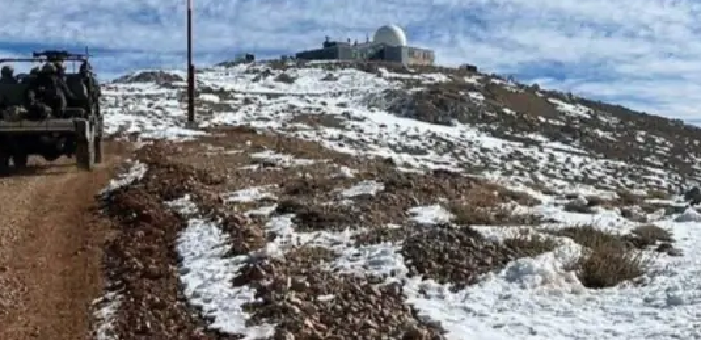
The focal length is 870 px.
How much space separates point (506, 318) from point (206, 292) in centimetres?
271

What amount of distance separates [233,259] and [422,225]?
262 centimetres

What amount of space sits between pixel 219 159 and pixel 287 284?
38.7ft

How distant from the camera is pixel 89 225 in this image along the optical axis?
454 inches

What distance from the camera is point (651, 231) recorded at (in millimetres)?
10811

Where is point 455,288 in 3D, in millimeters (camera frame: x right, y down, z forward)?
(957, 1075, 7949)

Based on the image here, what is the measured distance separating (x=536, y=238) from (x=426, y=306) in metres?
2.54

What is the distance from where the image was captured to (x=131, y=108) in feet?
140

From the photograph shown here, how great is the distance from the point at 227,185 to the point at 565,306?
322 inches

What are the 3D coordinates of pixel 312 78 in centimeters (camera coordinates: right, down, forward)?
(-279, -674, 6359)

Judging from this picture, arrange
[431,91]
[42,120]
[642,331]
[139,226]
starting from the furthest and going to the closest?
[431,91] > [42,120] > [139,226] > [642,331]

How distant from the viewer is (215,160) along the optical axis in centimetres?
1893

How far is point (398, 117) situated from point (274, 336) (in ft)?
137

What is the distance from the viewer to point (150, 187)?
14355mm

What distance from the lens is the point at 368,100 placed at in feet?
175

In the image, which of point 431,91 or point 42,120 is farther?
point 431,91

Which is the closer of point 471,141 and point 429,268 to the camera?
point 429,268

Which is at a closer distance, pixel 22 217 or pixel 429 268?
pixel 429 268

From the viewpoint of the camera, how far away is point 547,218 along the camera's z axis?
11691mm

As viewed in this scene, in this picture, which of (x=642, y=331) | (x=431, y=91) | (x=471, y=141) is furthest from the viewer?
(x=431, y=91)

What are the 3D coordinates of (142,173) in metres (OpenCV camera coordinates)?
(-4.03, 0.07, 16.77)

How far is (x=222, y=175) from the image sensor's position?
1594 cm

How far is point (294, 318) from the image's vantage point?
6829mm
